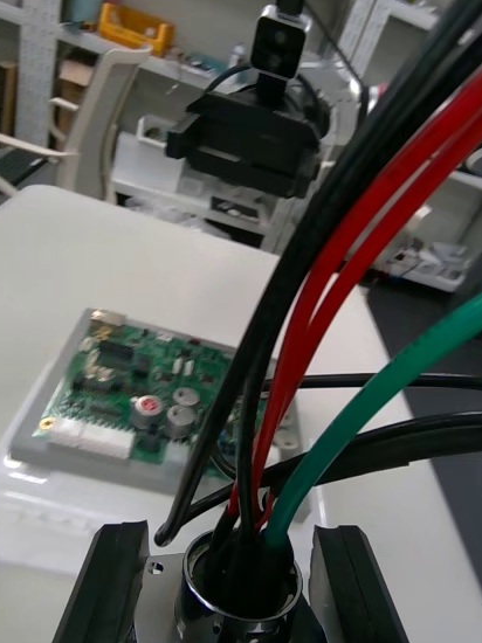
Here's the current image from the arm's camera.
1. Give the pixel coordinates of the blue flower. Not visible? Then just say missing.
missing
2. Is pixel column 317, row 161 located more distant from the camera compared to pixel column 380, row 552?
No
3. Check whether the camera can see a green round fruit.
No
4. What depth would a depth sensor at the camera report for pixel column 121, row 457, in mm? A rough figure will do. Number only.
284
